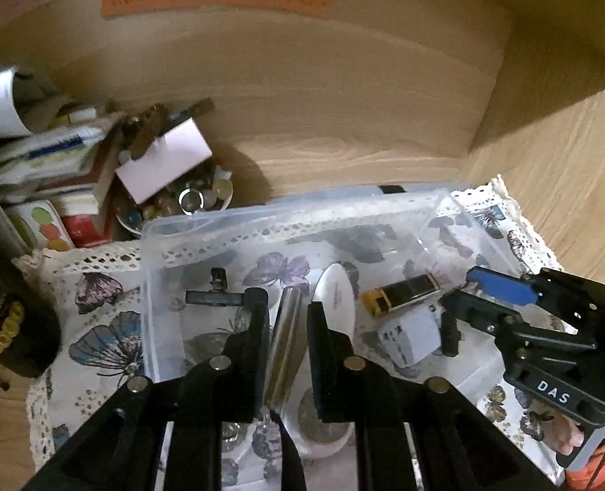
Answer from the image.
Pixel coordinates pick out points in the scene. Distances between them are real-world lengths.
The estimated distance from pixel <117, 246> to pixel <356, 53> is 28.7 centimetres.
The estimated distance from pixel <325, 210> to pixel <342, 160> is 9.4 centimetres.
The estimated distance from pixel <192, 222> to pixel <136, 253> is 6.4 centimetres.
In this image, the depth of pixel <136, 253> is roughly 17.9 centimetres.
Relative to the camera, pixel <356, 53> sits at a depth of 23.1 centimetres.
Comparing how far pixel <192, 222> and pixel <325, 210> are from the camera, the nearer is pixel <192, 222>.
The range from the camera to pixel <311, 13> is 18.7 centimetres.
